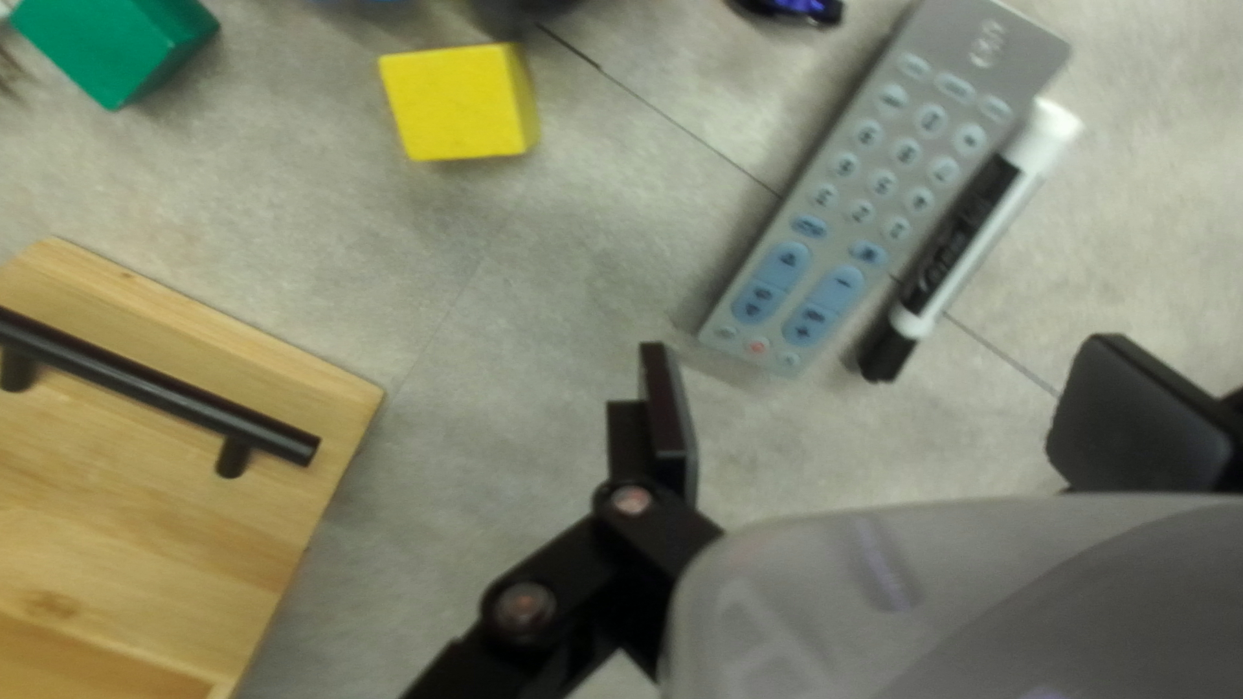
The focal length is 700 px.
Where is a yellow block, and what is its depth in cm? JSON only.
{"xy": [459, 88], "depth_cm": 21.6}
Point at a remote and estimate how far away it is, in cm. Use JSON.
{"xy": [939, 107], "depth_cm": 21.2}
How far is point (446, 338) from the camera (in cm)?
32.2
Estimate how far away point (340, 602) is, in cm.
47.1
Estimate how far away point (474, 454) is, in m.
0.371
